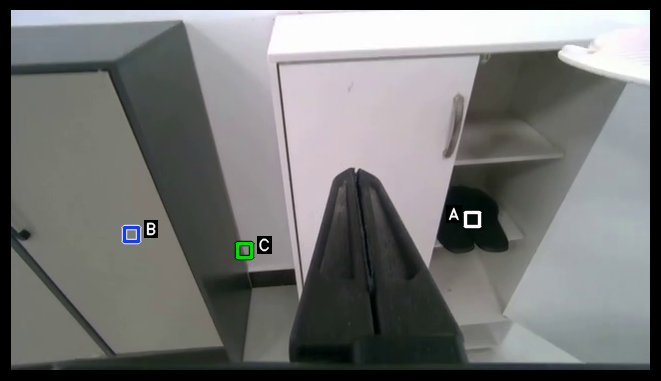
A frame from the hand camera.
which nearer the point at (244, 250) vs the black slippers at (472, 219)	the black slippers at (472, 219)
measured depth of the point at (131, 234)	47.4 cm
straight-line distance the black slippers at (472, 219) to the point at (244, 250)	56.0 cm
